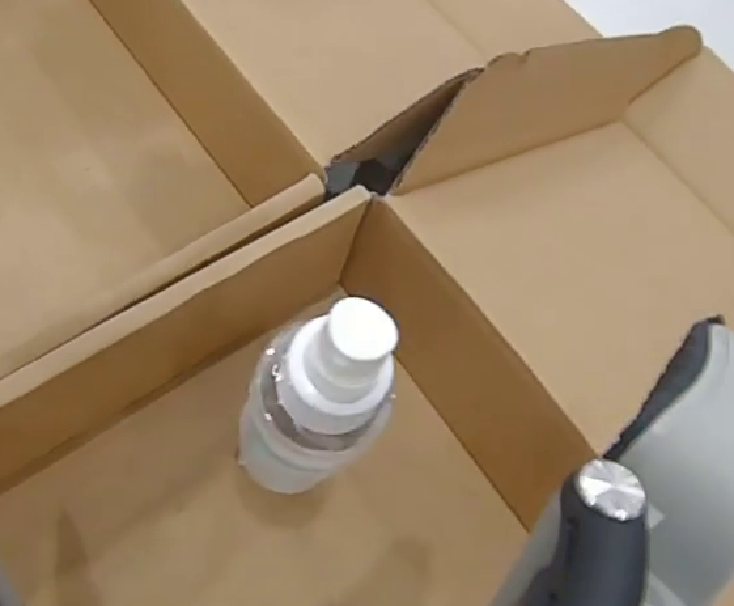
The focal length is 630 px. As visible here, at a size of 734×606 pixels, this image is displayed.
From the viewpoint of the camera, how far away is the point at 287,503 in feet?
0.815

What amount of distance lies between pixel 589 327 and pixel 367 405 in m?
0.124

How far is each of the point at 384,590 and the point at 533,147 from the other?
0.675 feet

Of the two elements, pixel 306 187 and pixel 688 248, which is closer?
pixel 306 187

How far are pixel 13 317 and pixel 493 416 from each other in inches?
8.02

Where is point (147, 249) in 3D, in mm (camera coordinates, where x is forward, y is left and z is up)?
(277, 102, 25)

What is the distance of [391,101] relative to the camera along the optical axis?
0.921 ft

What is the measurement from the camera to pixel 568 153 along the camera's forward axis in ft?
1.041

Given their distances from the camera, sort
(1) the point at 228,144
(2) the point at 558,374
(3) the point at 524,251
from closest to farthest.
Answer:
1. (2) the point at 558,374
2. (3) the point at 524,251
3. (1) the point at 228,144

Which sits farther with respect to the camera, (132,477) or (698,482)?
(132,477)

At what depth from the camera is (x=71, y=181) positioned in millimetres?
282

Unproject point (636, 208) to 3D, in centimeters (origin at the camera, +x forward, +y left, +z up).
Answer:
(31.8, -13.0, 4.6)

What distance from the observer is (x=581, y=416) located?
0.216 m

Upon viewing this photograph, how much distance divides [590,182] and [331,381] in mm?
217

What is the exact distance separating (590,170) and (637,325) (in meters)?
0.093

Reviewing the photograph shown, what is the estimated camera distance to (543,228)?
0.269 m

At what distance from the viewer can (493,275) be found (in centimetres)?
23.7

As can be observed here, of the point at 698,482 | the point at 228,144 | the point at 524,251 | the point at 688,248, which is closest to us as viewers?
the point at 698,482

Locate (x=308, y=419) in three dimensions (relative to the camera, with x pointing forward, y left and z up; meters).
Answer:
(0.156, 0.016, -0.029)

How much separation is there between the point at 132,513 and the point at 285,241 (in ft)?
0.400

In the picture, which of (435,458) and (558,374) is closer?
(558,374)

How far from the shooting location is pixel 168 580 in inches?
8.97

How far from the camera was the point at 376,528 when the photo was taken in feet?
0.828
